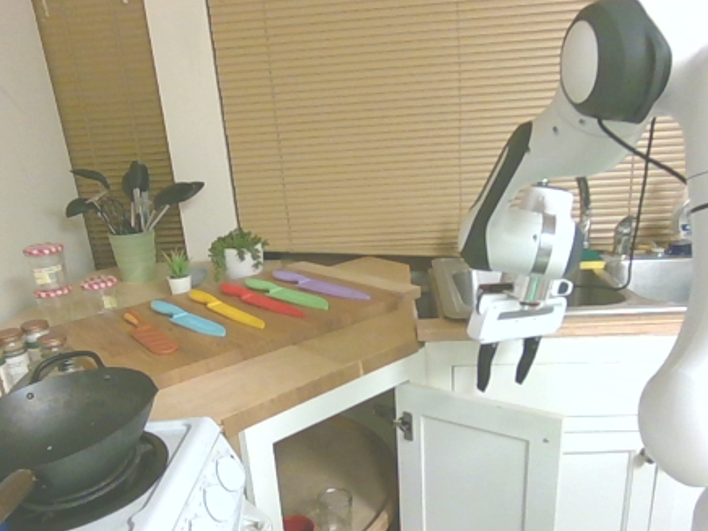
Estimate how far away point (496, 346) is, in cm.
108.1
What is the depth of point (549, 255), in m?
0.916
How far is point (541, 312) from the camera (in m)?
1.098
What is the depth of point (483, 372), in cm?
110.7
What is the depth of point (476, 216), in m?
0.904
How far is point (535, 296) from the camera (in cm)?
103.6
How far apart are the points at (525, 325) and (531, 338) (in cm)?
5.1
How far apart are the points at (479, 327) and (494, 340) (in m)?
0.053
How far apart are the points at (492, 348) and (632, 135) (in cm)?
44.1
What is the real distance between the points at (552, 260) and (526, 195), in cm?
14.4
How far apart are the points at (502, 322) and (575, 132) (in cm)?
38.9
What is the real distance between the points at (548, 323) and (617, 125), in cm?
46.9
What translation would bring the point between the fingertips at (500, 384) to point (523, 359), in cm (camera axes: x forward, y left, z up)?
0.2, -4.1, 4.3
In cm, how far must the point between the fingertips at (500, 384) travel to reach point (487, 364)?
7.6
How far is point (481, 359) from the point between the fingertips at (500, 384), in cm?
7.6
